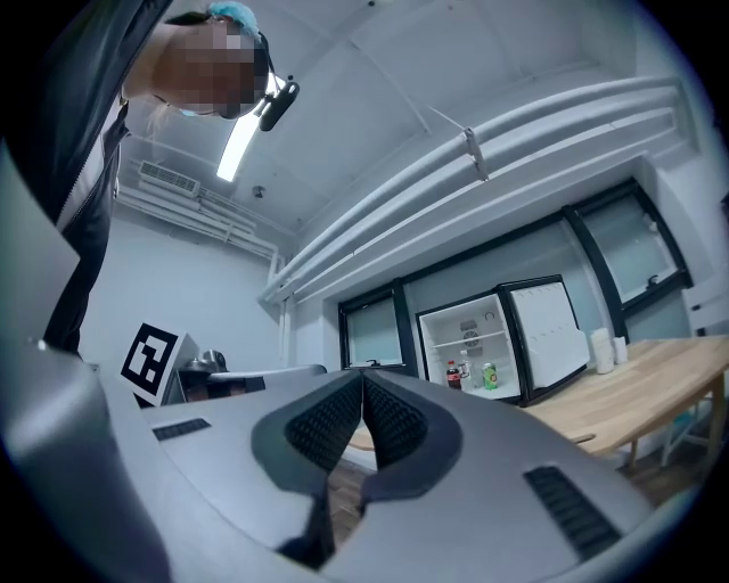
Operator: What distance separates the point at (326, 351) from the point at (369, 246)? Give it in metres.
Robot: Close to 1.26 metres.
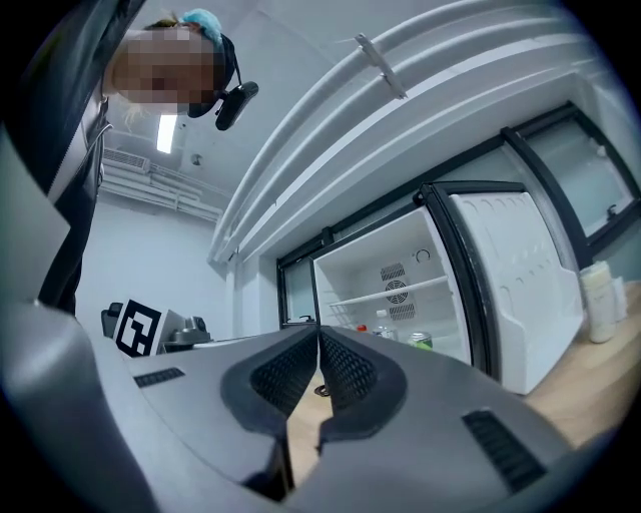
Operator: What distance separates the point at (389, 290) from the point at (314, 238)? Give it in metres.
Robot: Close to 1.11 metres.
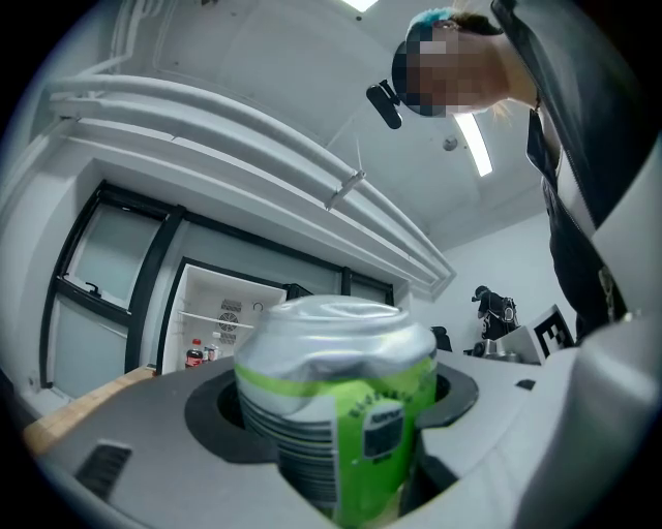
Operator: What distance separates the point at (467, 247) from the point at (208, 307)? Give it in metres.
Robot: Close to 3.35 metres.
